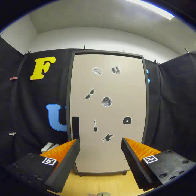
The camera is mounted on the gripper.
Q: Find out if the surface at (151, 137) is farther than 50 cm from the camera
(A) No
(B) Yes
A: B
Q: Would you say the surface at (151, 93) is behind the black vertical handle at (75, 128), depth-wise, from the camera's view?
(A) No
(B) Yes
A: B
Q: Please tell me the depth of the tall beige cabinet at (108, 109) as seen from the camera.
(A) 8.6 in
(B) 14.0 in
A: B
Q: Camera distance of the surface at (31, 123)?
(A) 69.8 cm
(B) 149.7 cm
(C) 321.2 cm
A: A
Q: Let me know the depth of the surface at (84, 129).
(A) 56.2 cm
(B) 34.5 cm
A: B
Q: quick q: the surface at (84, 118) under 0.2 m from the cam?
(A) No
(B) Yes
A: A
